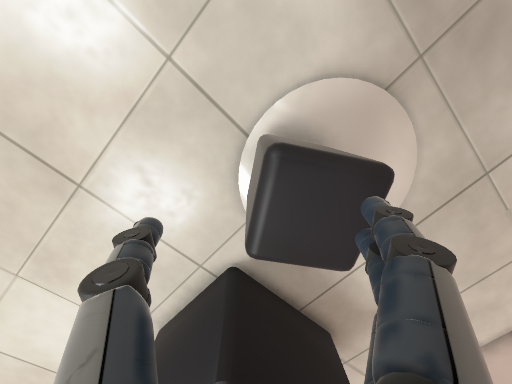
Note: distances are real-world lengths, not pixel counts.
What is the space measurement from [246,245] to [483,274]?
2.353 feet

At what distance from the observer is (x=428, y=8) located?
29.4 centimetres

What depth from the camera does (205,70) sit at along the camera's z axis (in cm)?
30.9

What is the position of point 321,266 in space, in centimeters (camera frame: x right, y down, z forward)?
(7.2, 8.2, 20.3)

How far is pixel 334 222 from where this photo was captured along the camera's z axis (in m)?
0.183

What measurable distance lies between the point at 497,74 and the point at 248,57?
1.468 feet

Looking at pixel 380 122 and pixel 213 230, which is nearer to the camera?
pixel 380 122

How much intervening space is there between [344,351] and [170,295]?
0.570 meters

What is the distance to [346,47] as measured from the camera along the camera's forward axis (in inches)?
12.09

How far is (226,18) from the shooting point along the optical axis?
287mm

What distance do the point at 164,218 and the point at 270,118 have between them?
300 mm

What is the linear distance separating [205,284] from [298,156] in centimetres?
43.7

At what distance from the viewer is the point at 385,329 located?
43 millimetres

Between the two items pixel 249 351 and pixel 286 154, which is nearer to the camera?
pixel 286 154

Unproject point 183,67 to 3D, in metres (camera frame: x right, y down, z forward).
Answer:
(-0.120, -0.206, 0.306)

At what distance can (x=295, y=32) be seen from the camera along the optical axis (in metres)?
0.297

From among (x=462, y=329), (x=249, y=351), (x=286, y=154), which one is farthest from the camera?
(x=249, y=351)

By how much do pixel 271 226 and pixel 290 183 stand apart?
0.155ft

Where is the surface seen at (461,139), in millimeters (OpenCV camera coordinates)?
(412, -105, 370)

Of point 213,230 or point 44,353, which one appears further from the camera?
point 44,353

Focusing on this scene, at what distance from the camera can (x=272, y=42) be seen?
300 mm

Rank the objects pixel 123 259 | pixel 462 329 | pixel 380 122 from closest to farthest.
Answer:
pixel 462 329
pixel 123 259
pixel 380 122

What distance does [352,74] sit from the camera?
321 mm
